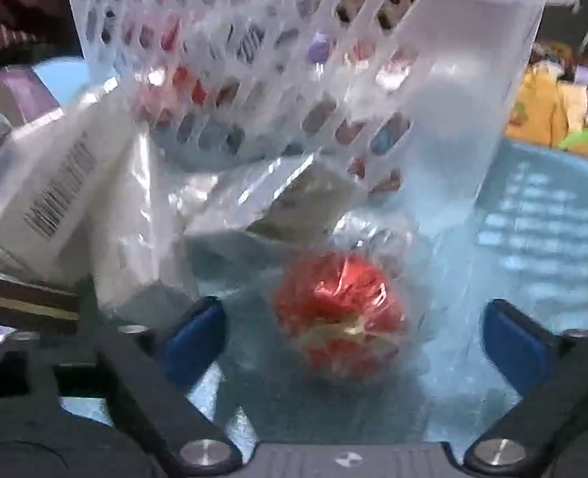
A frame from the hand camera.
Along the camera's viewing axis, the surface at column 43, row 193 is 15.5 cm out.
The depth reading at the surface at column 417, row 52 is 16.7 cm.
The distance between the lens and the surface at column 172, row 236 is 17.0 cm.
